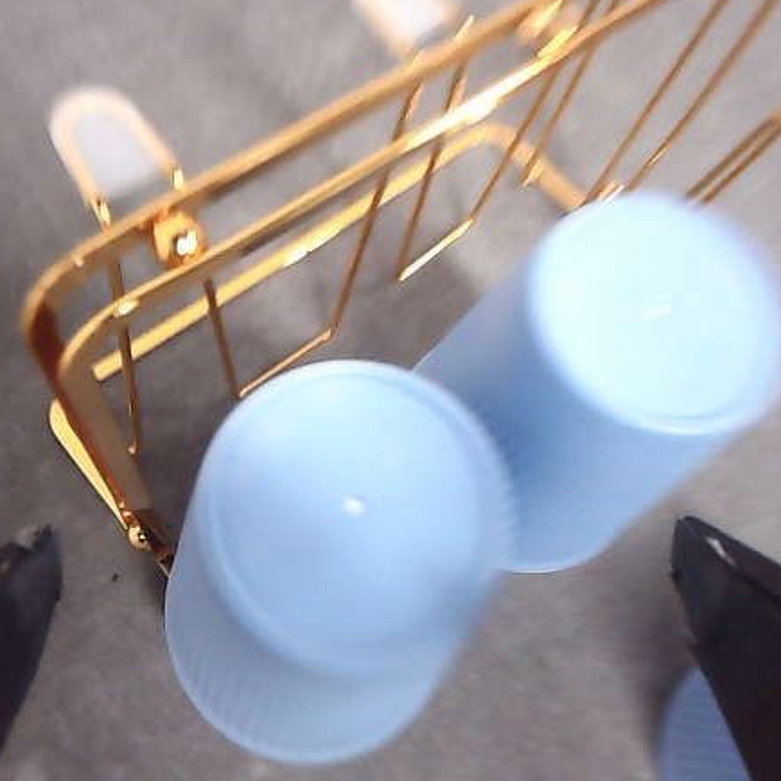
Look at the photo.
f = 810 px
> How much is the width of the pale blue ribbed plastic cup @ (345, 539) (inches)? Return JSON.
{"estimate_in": 2.1}
